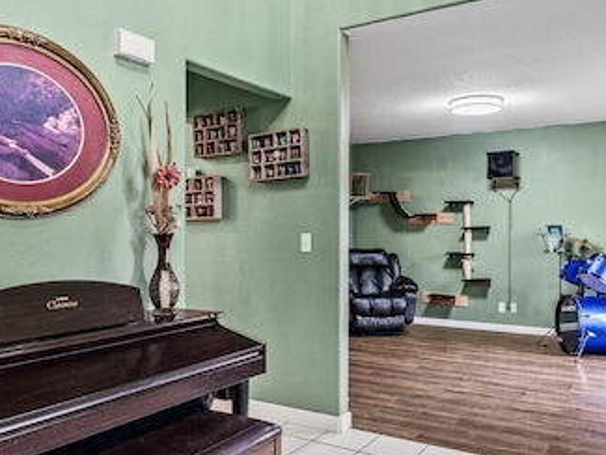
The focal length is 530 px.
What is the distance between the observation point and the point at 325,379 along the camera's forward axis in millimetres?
3306

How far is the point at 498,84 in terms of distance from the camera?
4.49 m

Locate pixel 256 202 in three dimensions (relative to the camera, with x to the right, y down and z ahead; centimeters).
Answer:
(-30, -17, 361)

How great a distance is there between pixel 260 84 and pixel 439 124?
3524 mm

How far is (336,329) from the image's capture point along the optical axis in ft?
10.7

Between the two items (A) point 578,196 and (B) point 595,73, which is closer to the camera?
(B) point 595,73

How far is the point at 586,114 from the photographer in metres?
5.48

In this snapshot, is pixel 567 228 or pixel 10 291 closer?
pixel 10 291

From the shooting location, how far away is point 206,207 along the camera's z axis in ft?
12.4

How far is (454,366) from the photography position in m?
4.74

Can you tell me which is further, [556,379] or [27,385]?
[556,379]

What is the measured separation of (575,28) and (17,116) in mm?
3146

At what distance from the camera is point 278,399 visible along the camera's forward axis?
3498 mm

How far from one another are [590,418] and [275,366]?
6.87 ft

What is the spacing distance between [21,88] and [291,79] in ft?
5.80

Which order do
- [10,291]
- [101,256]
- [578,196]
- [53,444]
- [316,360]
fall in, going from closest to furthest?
[53,444]
[10,291]
[101,256]
[316,360]
[578,196]

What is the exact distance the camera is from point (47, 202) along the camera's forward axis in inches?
83.4

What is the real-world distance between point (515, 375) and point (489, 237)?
242 centimetres

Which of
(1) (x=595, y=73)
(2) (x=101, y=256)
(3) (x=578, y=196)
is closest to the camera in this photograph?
(2) (x=101, y=256)

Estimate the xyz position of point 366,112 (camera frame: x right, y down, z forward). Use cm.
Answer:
(69, -122, 562)

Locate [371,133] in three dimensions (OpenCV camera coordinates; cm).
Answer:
(91, -121, 677)

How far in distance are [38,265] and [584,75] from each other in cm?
417

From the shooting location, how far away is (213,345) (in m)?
2.14
